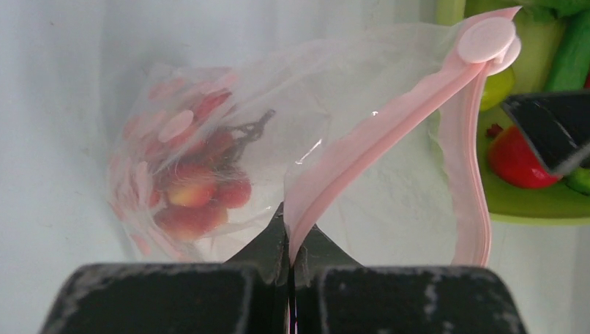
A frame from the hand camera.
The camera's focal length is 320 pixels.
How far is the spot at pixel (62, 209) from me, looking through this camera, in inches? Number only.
13.3

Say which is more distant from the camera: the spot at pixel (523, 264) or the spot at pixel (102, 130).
spot at pixel (523, 264)

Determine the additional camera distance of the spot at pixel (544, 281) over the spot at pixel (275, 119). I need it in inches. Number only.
2.6

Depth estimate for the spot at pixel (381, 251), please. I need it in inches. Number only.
15.5

